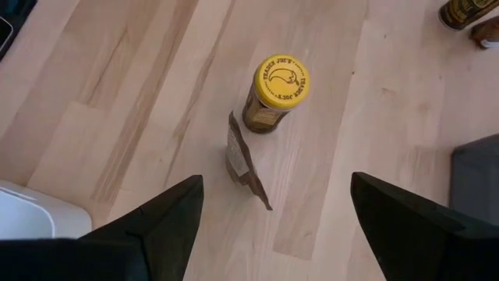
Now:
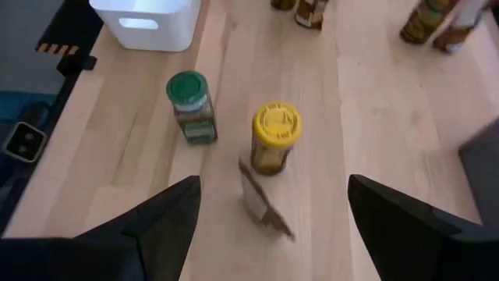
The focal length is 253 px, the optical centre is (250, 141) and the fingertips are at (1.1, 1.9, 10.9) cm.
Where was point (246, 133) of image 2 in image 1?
[245, 81]
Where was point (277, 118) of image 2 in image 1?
[283, 75]
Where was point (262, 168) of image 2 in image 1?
[253, 124]
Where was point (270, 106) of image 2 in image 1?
[279, 60]
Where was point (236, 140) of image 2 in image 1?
[232, 85]
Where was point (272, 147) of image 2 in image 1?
[270, 105]
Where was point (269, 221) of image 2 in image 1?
[248, 182]
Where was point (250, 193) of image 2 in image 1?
[234, 149]
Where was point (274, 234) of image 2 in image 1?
[249, 195]
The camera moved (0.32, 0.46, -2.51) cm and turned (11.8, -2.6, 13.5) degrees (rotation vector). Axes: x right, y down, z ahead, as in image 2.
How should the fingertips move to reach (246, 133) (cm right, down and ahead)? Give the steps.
Same point in image 1: (245, 81)
Lens distortion: small
With the camera's turn undone = (245, 81) rotated by (-11.8, 2.6, -13.5) degrees = (249, 135)
Disparity in x = 249 - 246 = 3 px, too small to triangulate
Depth by eye ~ 36.4 cm
Right of the camera ~ -0.6 cm
Down from the camera ~ -1.3 cm
From the fingertips = (right, down, depth) - fingertips = (-0.6, -1.3, 36.4) - (1.1, 1.9, 10.9) = (-1.7, -3.2, 25.5) cm
Between the fingers? no
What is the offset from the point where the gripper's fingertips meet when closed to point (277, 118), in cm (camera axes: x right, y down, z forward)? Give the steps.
Same point in image 1: (283, 75)
Lens distortion: small
With the camera's turn undone = (283, 75) rotated by (-11.8, 2.6, -13.5) degrees = (283, 121)
Disparity in x = 283 - 277 = 6 px, too small to triangulate
Depth by eye ~ 25.1 cm
Right of the camera = (x - centre x) * depth / focal length = (277 - 250) * 25.1 / 253 = 2.7 cm
Down from the camera = (y - centre y) * depth / focal length = (118 - 141) * 25.1 / 253 = -2.3 cm
From the fingertips = (right, down, depth) - fingertips = (2.7, -2.3, 25.1) - (1.1, 1.9, 10.9) = (1.6, -4.2, 14.2) cm
Between the fingers? no
